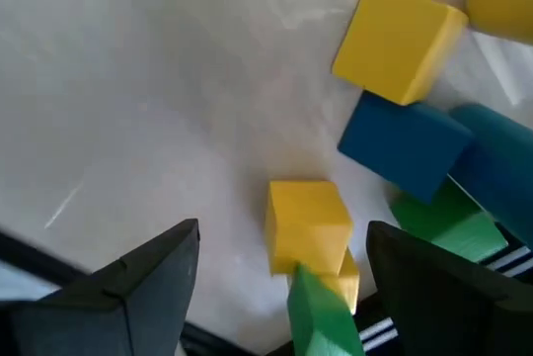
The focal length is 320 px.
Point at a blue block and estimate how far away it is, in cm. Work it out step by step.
Position in the image: (404, 144)
Edge pixels: (355, 110), (450, 167)
Span in the image = sqrt((450 - 355)**2 + (167 - 110)**2) = 111 px
Real span ~ 4.1 cm
Distance = focal length * real span / span in the image = 320 * 4.1 / 111 = 11.8 cm
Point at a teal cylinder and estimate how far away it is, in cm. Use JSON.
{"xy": [524, 183], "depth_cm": 10.1}
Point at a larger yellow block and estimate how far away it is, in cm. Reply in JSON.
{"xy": [398, 47], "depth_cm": 10.8}
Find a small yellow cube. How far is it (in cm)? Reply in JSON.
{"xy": [309, 222], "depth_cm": 12.2}
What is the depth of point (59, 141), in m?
0.14
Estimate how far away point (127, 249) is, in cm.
18.0
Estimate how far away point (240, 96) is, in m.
0.13
